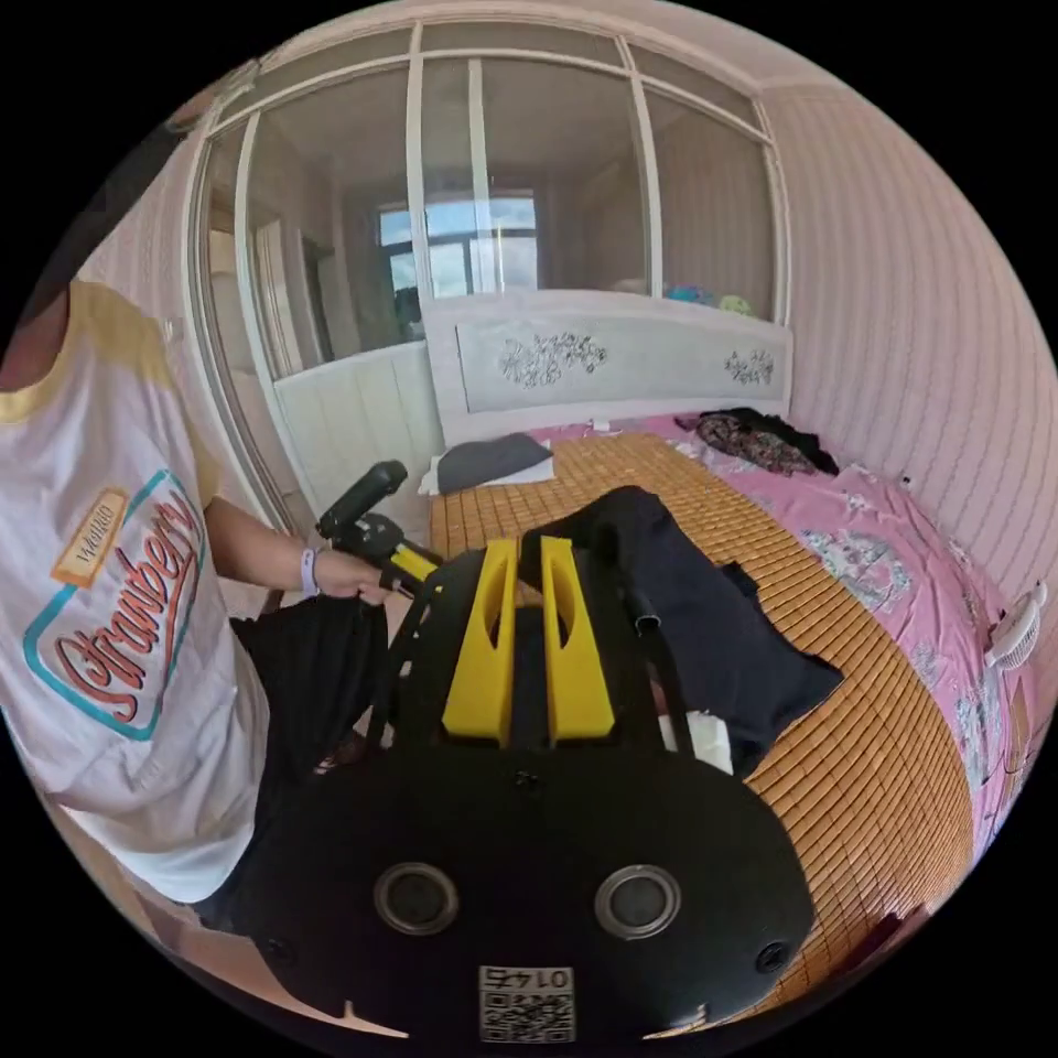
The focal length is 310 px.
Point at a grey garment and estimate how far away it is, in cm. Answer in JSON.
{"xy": [468, 464], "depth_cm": 93.9}
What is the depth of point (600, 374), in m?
1.14
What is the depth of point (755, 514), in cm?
70.9
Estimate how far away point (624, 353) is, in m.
1.10
